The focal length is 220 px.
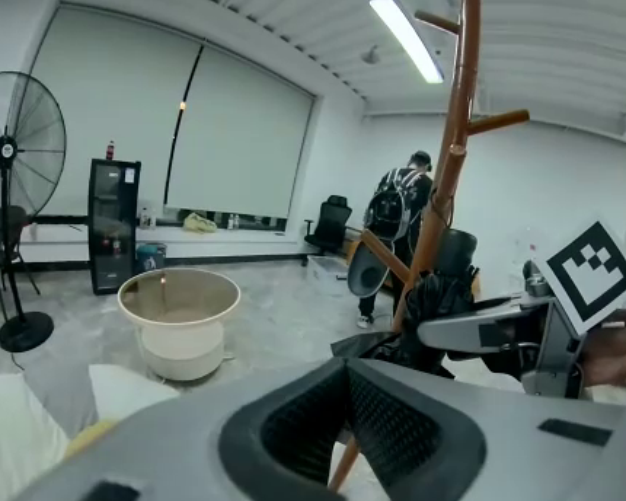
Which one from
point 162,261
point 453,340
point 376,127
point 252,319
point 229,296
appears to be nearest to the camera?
point 453,340

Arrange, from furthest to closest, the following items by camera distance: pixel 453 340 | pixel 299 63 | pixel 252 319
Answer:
pixel 299 63
pixel 252 319
pixel 453 340

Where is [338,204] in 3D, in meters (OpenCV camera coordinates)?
(0.393, -0.726, 3.392)

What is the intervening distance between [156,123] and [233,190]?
1.203 meters

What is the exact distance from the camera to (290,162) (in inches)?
125.36

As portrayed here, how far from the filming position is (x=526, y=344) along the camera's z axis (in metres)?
0.117

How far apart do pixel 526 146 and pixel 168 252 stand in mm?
4483

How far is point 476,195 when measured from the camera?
2400 millimetres

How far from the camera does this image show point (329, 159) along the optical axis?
11.031 ft

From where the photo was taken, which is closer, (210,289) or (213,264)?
(210,289)

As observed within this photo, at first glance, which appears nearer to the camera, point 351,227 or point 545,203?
point 545,203

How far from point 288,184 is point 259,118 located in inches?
40.53

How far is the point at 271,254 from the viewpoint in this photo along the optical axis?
10.431 feet

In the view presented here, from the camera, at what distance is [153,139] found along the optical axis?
197.6cm

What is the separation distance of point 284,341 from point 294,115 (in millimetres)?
2989

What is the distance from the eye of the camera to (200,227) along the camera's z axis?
2.455 m

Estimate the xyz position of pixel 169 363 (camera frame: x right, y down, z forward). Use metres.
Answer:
(-0.699, 0.532, 0.908)

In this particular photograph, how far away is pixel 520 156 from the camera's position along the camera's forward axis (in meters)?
1.940

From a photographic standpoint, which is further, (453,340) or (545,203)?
(545,203)

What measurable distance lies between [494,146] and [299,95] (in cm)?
283.7

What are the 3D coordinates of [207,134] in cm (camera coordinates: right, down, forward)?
(-126.1, -134.5, 232.7)

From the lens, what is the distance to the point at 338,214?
11.050ft

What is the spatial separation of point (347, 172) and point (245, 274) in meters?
2.434
